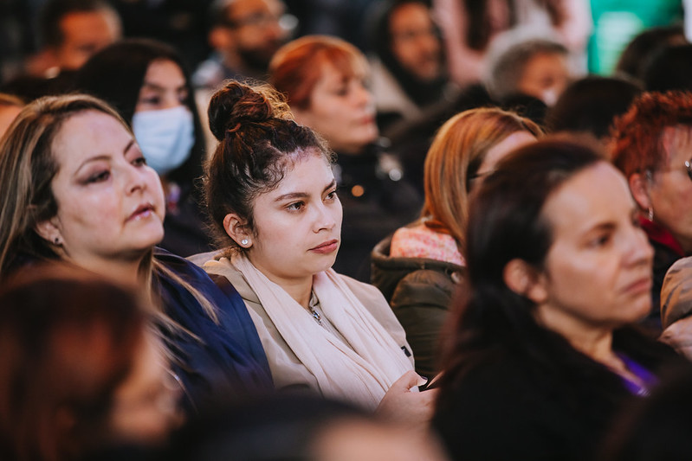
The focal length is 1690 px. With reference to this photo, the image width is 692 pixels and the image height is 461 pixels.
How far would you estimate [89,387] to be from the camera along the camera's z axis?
229 centimetres

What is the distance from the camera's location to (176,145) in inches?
274

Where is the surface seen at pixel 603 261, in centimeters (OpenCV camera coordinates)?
(51, 6, 338)

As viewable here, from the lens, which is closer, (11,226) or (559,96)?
(11,226)

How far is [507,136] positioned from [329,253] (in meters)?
1.33

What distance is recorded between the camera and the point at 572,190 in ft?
11.2

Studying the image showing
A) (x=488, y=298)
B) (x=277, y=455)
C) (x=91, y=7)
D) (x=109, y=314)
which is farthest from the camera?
(x=91, y=7)

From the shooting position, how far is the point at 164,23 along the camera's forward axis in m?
11.9

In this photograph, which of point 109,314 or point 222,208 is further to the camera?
point 222,208

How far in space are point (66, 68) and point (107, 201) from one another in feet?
11.9

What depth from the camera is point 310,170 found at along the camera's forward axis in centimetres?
493

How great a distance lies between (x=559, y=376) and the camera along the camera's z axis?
322cm

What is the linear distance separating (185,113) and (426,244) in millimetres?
1616

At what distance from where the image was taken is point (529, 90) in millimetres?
9625

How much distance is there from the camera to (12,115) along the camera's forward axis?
6129 millimetres

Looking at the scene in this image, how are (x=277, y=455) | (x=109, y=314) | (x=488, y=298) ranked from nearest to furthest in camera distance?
(x=277, y=455), (x=109, y=314), (x=488, y=298)

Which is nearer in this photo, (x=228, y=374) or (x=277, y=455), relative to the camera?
(x=277, y=455)

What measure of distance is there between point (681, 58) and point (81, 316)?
605 cm

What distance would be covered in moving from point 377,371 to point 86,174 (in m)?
1.03

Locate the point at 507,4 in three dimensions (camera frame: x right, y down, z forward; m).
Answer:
(1.20, -1.69, 12.62)

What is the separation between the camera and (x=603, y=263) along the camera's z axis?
11.1ft

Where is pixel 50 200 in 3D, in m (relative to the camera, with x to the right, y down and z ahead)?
(-0.76, -0.08, 4.36)

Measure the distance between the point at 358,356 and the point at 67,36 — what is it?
554 centimetres
